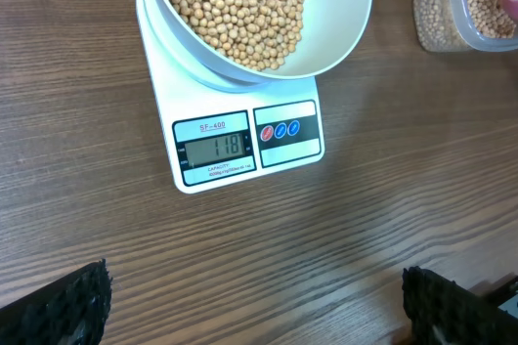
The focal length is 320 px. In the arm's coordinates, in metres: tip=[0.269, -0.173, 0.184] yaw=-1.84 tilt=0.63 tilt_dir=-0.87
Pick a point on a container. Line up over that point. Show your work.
Container: pixel (450, 33)
Where the gripper would land: (176, 219)
Offset right in the picture ≈ 0.288 m
Offset up in the picture ≈ 0.204 m
Picture right, in the arm's axes = (cos(yaw), sin(yaw)) = (cos(-1.84), sin(-1.84)) = (-0.266, -0.964)
Picture up, in the arm's axes = (-sin(yaw), cos(yaw)) = (0.964, -0.266)
Move = offset right · picture right + offset up · picture up = 0.288 · (-0.266, -0.964) + 0.204 · (0.964, -0.266) = (0.120, -0.332) m
Target = tip + move = (0.269, -0.173) + (0.120, -0.332) = (0.389, -0.505) m
Length of the move = √(0.120² + (-0.332)²) = 0.353 m
Lined up before moving (within 0.02 m)? 0.353 ≥ 0.02, so no
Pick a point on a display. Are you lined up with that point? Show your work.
Display: pixel (223, 148)
Where the gripper would land: (176, 219)
Offset right in the picture ≈ 0.035 m
Offset up in the picture ≈ 0.061 m
Picture right, in the arm's axes = (cos(yaw), sin(yaw)) = (cos(-1.84), sin(-1.84)) = (-0.266, -0.964)
Picture up, in the arm's axes = (-sin(yaw), cos(yaw)) = (0.964, -0.266)
Move = offset right · picture right + offset up · picture up = 0.035 · (-0.266, -0.964) + 0.061 · (0.964, -0.266) = (0.049, -0.050) m
Target = tip + move = (0.269, -0.173) + (0.049, -0.050) = (0.318, -0.223) m
Length of the move = √(0.049² + (-0.050)²) = 0.070 m
Lined up (within 0.02 m)? 0.070 ≥ 0.02, so no
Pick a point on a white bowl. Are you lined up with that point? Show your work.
White bowl: pixel (336, 13)
Where the gripper would land: (176, 219)
Offset right in the picture ≈ 0.113 m
Offset up in the picture ≈ 0.172 m
Picture right, in the arm's axes = (cos(yaw), sin(yaw)) = (cos(-1.84), sin(-1.84)) = (-0.266, -0.964)
Picture up, in the arm's axes = (-sin(yaw), cos(yaw)) = (0.964, -0.266)
Move = offset right · picture right + offset up · picture up = 0.113 · (-0.266, -0.964) + 0.172 · (0.964, -0.266) = (0.136, -0.155) m
Target = tip + move = (0.269, -0.173) + (0.136, -0.155) = (0.405, -0.328) m
Length of the move = √(0.136² + (-0.155)²) = 0.206 m
Lined up (within 0.02 m)? 0.206 ≥ 0.02, so no
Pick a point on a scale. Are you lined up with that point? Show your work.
Scale: pixel (242, 126)
Where the gripper would land: (176, 219)
Offset right in the picture ≈ 0.052 m
Offset up in the picture ≈ 0.082 m
Picture right, in the arm's axes = (cos(yaw), sin(yaw)) = (cos(-1.84), sin(-1.84)) = (-0.266, -0.964)
Picture up, in the arm's axes = (-sin(yaw), cos(yaw)) = (0.964, -0.266)
Move = offset right · picture right + offset up · picture up = 0.052 · (-0.266, -0.964) + 0.082 · (0.964, -0.266) = (0.065, -0.072) m
Target = tip + move = (0.269, -0.173) + (0.065, -0.072) = (0.334, -0.245) m
Length of the move = √(0.065² + (-0.072)²) = 0.097 m
Lined up (within 0.02 m)? 0.097 ≥ 0.02, so no
